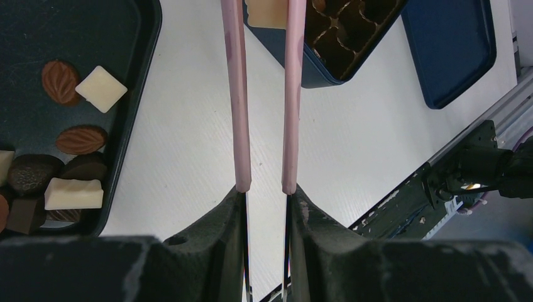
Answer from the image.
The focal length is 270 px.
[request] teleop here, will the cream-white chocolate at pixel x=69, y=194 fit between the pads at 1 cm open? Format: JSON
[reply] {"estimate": false}
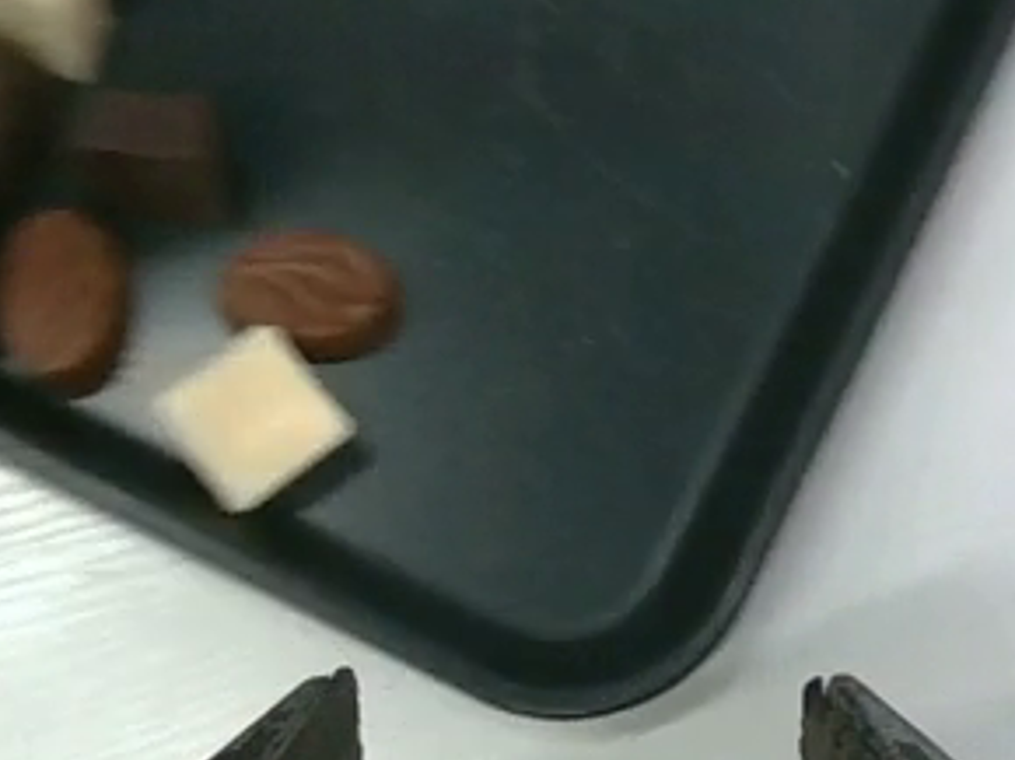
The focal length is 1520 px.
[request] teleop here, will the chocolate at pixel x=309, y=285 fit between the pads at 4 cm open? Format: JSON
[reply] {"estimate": true}
